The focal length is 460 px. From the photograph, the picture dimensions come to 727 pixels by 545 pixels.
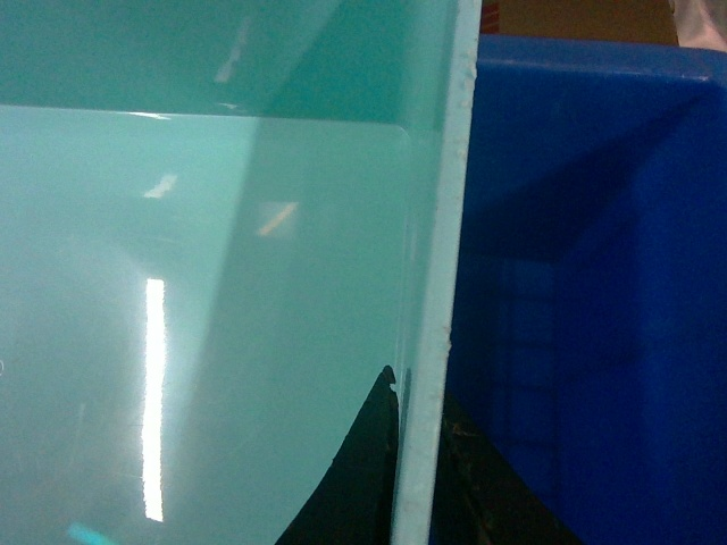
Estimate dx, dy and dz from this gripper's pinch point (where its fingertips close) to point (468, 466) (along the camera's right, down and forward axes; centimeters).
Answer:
(0.6, 0.6, -3.0)

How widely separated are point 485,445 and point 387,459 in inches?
0.67

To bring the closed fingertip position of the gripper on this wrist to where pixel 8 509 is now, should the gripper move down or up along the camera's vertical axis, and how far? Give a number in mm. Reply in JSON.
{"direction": "down", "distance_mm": 53}

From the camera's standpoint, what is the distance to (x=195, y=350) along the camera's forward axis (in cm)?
15.9

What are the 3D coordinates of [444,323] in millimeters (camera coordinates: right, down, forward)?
(12, 7, 74)

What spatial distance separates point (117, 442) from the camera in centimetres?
15.3

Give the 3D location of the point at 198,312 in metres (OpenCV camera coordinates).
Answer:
(-0.062, 0.011, 0.162)

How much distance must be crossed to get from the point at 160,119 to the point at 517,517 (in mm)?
179

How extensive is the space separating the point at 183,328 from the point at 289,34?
10.3 centimetres

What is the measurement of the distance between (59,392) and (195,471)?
57 mm

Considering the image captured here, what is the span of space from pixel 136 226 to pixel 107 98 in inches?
1.98

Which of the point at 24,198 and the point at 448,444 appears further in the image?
the point at 24,198

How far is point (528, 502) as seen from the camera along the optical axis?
0.215ft

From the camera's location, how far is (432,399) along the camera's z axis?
67 mm

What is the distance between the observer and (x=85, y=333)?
162mm

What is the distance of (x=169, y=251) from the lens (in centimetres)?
16.6

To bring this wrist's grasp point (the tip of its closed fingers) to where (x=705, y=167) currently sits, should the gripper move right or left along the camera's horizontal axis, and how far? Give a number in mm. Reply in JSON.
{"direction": "right", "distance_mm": 114}

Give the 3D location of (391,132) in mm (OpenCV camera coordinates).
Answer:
(7, -56, 172)

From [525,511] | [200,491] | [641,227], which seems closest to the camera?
[525,511]

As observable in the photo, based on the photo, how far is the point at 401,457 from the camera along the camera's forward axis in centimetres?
6.8

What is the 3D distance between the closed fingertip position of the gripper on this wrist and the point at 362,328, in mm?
59

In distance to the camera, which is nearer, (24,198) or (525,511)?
(525,511)

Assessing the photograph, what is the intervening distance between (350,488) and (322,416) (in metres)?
0.088

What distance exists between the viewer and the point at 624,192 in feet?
0.699

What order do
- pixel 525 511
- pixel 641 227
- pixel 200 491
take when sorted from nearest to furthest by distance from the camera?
pixel 525 511 → pixel 200 491 → pixel 641 227

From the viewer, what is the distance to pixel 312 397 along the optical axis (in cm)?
15.4
